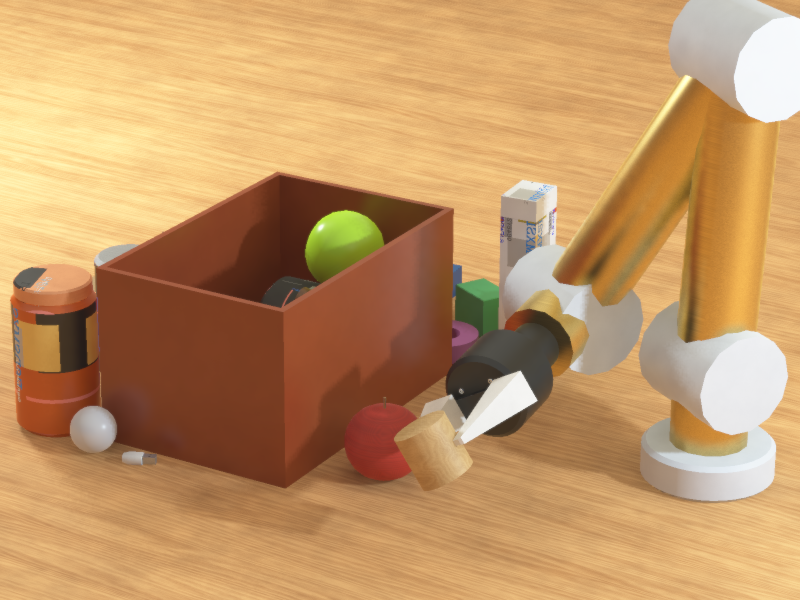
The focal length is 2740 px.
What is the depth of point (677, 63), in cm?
233.7
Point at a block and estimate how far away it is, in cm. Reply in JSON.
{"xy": [477, 304], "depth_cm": 274.0}
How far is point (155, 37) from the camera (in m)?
3.697
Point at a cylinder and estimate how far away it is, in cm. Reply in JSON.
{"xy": [433, 450], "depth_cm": 228.2}
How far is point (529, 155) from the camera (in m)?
3.260
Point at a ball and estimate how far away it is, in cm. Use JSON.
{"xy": [93, 429], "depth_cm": 247.2}
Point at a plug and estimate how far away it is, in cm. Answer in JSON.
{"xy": [139, 458], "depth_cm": 246.8}
